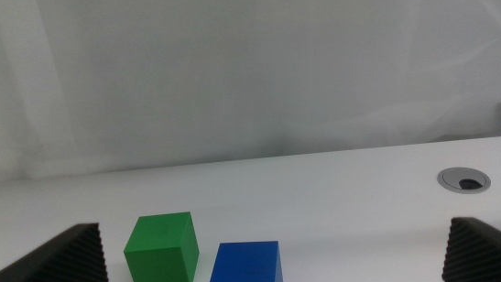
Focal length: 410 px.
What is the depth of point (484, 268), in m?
0.10
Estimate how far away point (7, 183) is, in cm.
60.3
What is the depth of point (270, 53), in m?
0.54
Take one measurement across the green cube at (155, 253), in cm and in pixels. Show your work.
Real size ~ 7.1 cm
Endpoints: (125, 257), (198, 249)
Apparent size = sqrt((198 - 125)**2 + (257 - 249)**2) = 73 px
